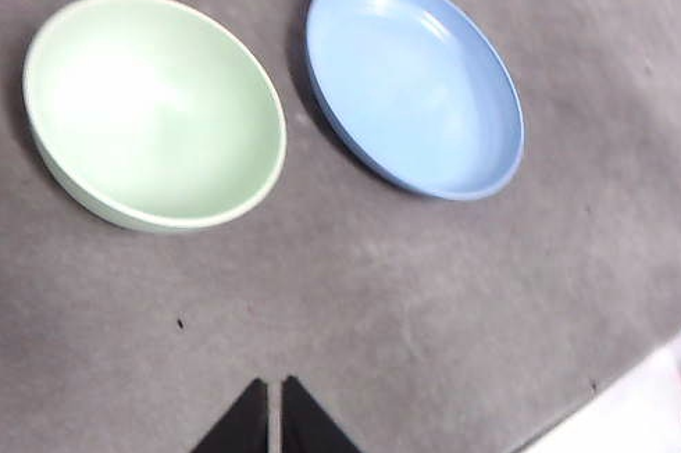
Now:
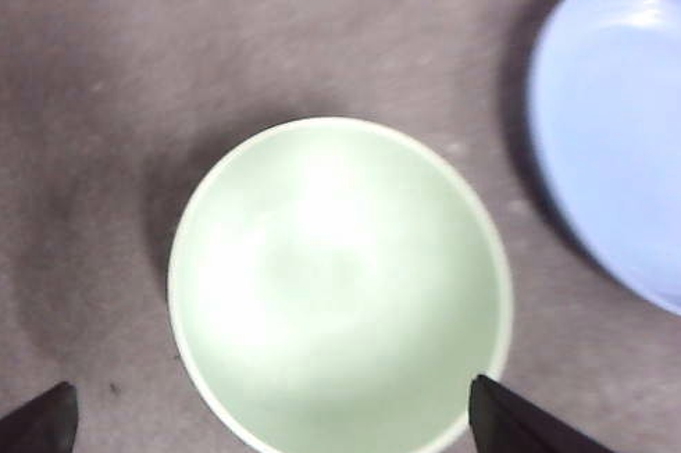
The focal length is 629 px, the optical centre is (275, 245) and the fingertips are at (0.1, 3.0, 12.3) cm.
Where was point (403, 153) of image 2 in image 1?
[212, 34]
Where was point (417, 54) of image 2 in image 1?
[227, 7]
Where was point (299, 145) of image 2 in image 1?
[136, 16]
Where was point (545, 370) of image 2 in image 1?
[322, 228]
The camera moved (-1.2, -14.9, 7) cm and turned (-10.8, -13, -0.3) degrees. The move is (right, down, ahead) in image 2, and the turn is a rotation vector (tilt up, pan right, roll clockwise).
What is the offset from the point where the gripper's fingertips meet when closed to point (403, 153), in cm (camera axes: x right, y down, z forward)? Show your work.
Match in image 1: (212, 34)
Lens distortion: small
Without the rotation = (212, 34) rotated by (10.8, 13, 0.3) degrees = (358, -110)
Disparity in y = -110 − 153 = -263 px
Pixels from centre = -110 − 245 = -355 px
Depth = (focal length × move down − pixels from centre × move ahead) / disparity = (629 × (-14.9) − (-355) × 7) / (-263) = (-9372.1 − (-2485)) / (-263) = -6887.1 / (-263) = 26.2 cm
Right of the camera = (x − centre x) × depth / focal length = (403 − 275) × 26.2 / 629 = 5.3 cm
Down from the camera = (y − centre y) × depth / focal length = (153 − 245) × 26.2 / 629 = -3.8 cm
From the fingertips = (right, down, depth) − fingertips = (5.3, -3.8, 26.2) − (0.1, 3.0, 12.3) = (5.2, -6.8, 13.9) cm
Would the fingertips close on that exact spot? no
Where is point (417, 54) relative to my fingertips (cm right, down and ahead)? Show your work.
Match in image 1: (227, 7)
Lens distortion: small
Without the rotation = (227, 7) rotated by (10.8, 13, 0.3) degrees = (375, -144)
Disparity in y = -144 − 54 = -198 px
Pixels from centre = -144 − 245 = -389 px
Depth = (focal length × move down − pixels from centre × move ahead) / disparity = (629 × (-14.9) − (-389) × 7) / (-198) = (-9372.1 − (-2723)) / (-198) = -6649.1 / (-198) = 33.6 cm
Right of the camera = (x − centre x) × depth / focal length = (417 − 275) × 33.6 / 629 = 7.6 cm
Down from the camera = (y − centre y) × depth / focal length = (54 − 245) × 33.6 / 629 = -10.2 cm
From the fingertips = (right, down, depth) − fingertips = (7.6, -10.2, 33.6) − (0.1, 3.0, 12.3) = (7.5, -13.2, 21.3) cm
Would the fingertips close on that exact spot? no
